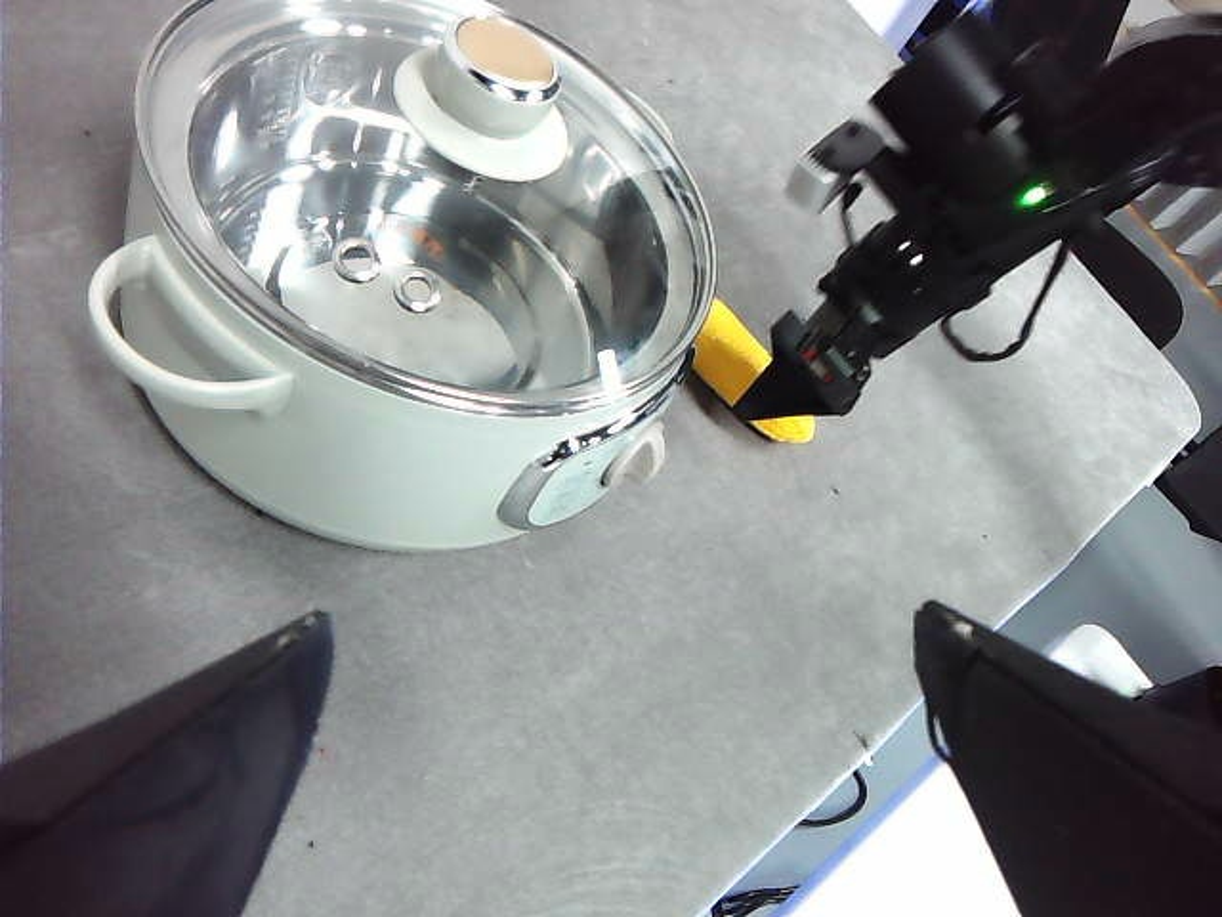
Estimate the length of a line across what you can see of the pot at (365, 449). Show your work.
Physical span ≈ 22.3 cm
Edge pixels: (129, 205), (696, 337)
Span in the image = √((696 − 129)² + (337 − 205)²) = 582 px
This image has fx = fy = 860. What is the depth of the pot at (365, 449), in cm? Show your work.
Distance = focal length × physical span / span in the image = 860 × 22.3 / 582 = 33.0 cm
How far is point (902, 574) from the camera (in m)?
0.556
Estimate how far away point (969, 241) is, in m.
0.407
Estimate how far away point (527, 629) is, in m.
0.425
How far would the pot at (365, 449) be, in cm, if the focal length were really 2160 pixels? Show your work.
Distance = focal length × physical span / span in the image = 2160 × 22.3 / 582 = 82.8 cm
